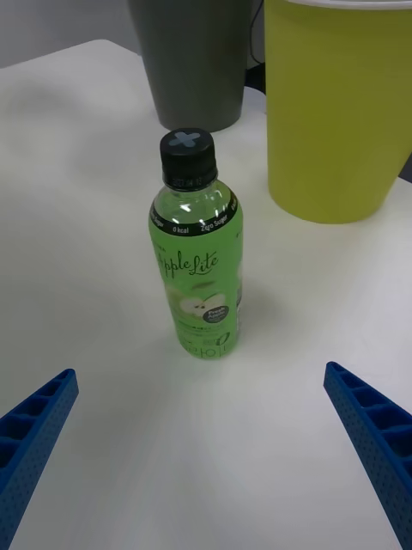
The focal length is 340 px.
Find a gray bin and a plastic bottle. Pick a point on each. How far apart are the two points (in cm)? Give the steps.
Gray bin: pixel (197, 60), depth ≈ 48.8 cm
Plastic bottle: pixel (197, 258), depth ≈ 21.0 cm
Gap across the image ≈ 30.5 cm
Depth gap = 48.8 − 21.0 = 27.8 cm
Distance = √(gap across the image² + depth gap²) = √(30.5² + 27.8²) = 41.3 cm
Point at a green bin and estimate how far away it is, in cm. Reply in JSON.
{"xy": [339, 111], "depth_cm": 31.3}
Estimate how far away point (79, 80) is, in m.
0.781
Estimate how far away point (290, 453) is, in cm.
26.7
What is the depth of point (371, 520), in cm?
23.7
